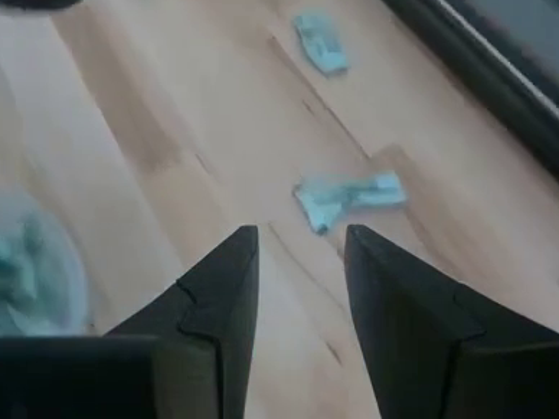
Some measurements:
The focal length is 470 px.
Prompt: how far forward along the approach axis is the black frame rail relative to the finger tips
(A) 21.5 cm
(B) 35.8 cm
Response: A

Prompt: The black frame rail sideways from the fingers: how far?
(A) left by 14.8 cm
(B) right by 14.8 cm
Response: B

